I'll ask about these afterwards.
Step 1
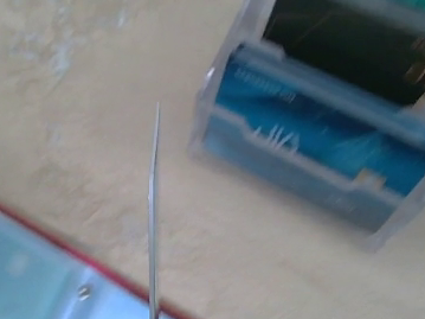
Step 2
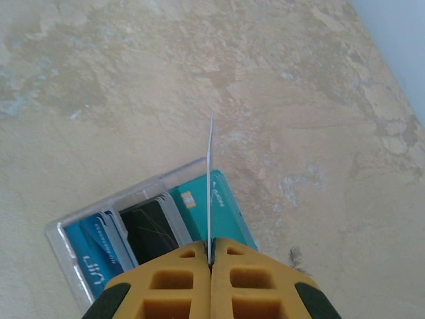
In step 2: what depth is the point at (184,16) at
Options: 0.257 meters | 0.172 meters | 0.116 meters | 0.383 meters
0.257 meters
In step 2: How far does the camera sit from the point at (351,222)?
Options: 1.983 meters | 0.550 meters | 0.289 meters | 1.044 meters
0.289 meters
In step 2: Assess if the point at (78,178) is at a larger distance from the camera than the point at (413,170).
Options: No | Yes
No
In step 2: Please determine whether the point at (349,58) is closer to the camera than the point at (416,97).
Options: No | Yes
Yes
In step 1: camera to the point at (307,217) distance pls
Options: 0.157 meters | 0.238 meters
0.238 meters
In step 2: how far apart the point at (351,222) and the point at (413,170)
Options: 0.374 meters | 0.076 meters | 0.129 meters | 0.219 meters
0.129 meters
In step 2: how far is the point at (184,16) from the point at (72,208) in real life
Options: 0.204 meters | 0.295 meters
0.204 meters
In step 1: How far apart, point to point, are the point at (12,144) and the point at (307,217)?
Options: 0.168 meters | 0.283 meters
0.168 meters
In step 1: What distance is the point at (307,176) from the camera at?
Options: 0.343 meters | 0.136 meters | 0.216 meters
0.216 meters
